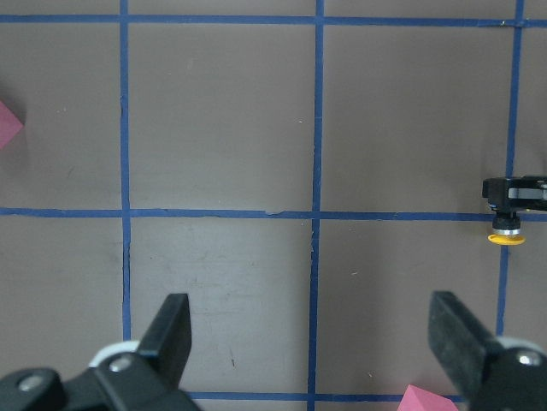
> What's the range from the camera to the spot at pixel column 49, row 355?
Estimated at 51.8 cm.
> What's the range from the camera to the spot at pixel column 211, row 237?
Estimated at 50.6 cm.
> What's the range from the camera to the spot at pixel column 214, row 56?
Estimated at 48.9 cm.
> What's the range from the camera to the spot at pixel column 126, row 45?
Estimated at 48.9 cm.
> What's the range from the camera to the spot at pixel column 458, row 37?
Estimated at 48.6 cm.
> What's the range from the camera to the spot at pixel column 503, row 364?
Estimated at 9.8 cm.
